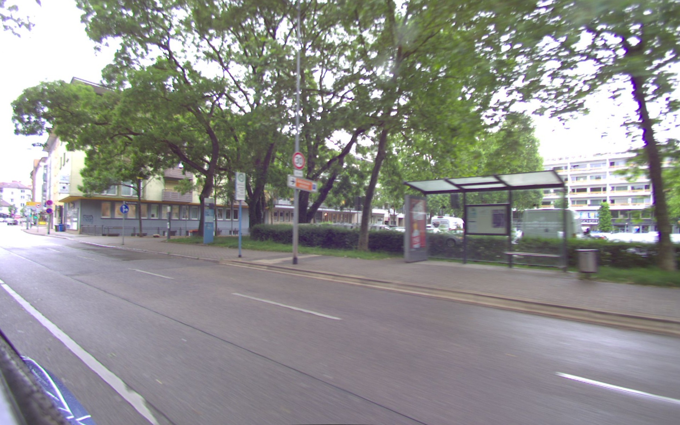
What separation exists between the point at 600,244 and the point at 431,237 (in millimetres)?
5695

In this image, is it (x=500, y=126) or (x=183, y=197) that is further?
(x=183, y=197)

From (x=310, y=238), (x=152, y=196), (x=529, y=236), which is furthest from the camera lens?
(x=152, y=196)

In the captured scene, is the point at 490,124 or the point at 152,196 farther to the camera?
the point at 152,196

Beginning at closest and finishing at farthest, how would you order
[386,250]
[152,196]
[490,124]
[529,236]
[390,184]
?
[490,124], [529,236], [386,250], [390,184], [152,196]

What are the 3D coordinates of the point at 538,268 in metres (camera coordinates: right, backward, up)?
(6.41, -11.08, -1.76)

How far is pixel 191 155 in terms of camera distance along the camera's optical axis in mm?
28076

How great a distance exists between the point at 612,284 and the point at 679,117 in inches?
275

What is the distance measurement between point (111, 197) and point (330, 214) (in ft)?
127

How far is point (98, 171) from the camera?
28386 millimetres

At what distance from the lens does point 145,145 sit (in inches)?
962

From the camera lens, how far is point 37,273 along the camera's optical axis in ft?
31.9

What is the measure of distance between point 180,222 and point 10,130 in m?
25.9

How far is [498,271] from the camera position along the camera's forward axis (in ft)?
34.7

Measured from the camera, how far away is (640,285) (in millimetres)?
8053

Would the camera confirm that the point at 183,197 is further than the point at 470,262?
Yes

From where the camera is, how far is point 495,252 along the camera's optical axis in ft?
45.6

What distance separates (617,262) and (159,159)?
30.3 metres

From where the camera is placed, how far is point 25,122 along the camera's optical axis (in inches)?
807

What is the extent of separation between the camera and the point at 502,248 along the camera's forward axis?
44.3ft

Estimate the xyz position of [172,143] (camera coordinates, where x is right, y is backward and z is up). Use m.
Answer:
(-11.08, -24.12, 4.49)

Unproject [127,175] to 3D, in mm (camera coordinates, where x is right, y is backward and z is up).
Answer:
(-17419, -29732, 2906)

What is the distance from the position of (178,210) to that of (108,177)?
15657 millimetres
